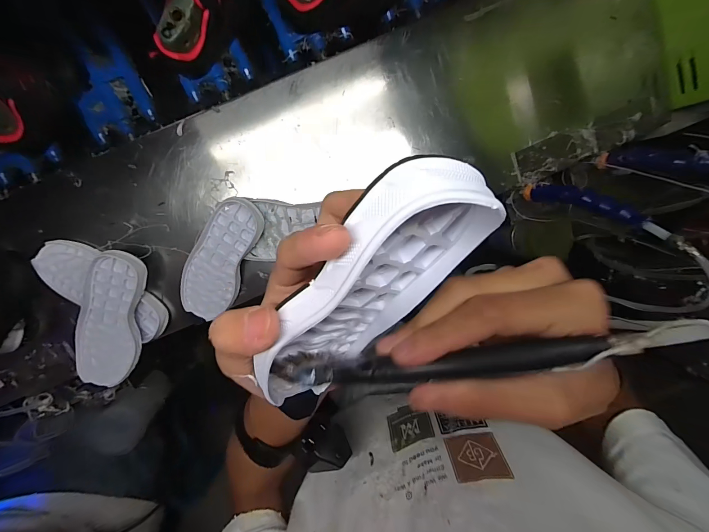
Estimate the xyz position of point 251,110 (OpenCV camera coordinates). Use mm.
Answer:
(-130, -196, 403)

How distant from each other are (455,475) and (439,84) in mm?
432

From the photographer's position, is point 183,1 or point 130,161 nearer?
point 183,1

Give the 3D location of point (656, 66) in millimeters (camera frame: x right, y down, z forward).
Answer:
(425, -280, 450)

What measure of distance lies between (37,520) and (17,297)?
1.421ft

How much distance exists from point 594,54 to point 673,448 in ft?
1.896

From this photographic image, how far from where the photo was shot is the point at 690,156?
0.346 meters

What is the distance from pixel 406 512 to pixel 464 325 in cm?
20.7

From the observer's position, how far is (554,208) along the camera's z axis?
1.622 feet

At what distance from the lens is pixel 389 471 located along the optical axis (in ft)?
0.971

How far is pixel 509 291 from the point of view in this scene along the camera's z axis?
146 mm

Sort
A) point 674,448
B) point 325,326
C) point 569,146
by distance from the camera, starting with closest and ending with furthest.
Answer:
1. point 325,326
2. point 674,448
3. point 569,146

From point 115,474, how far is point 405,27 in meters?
0.894

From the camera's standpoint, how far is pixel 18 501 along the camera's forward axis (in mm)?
570

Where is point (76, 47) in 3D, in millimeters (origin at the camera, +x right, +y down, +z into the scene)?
(-362, -285, 417)

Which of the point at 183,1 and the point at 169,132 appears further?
the point at 169,132

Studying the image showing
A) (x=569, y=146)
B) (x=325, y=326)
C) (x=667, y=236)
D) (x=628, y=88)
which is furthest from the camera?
(x=628, y=88)

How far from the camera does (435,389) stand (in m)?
0.146

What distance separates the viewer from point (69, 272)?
419 mm

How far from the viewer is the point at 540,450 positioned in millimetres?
266

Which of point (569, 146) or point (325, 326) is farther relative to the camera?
point (569, 146)

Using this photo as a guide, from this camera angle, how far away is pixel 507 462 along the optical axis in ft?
0.857

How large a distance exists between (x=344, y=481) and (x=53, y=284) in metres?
0.439
